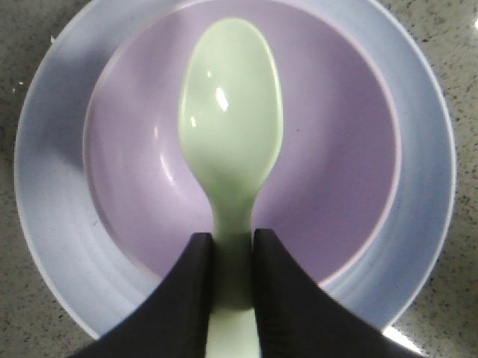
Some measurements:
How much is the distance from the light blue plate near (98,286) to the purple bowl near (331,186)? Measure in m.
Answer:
around 0.131 m
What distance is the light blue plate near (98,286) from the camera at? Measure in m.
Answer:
around 0.193 m
